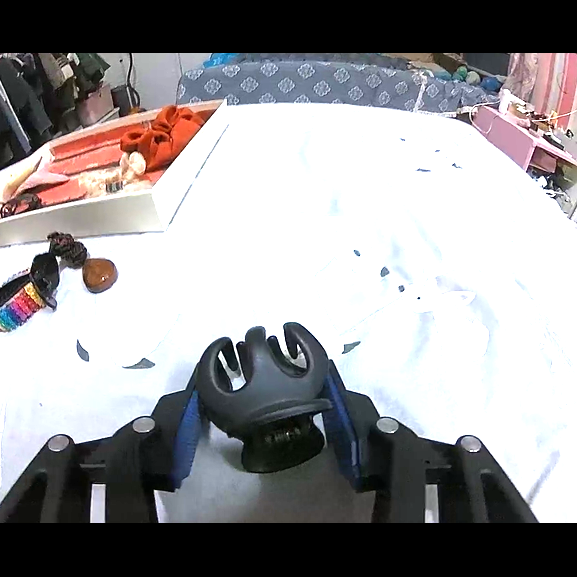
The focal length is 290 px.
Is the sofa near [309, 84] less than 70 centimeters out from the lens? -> nope
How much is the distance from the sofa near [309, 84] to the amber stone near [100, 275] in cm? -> Approximately 146.0 centimeters.
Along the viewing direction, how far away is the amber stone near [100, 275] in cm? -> Its depth is about 15.6 centimeters.
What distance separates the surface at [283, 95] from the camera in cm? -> It's about 123.7 centimeters away.
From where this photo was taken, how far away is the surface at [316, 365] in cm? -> 10.0 centimeters or so.
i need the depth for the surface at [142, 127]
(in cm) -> That's 33.9 centimeters.
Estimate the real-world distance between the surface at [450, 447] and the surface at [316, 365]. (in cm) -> About 5.4 centimeters apart.
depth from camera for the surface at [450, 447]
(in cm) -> 6.8 centimeters, roughly.
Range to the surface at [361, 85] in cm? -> Its depth is about 120.2 centimeters.
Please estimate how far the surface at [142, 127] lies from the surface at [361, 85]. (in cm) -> It comes to 131.2 centimeters.
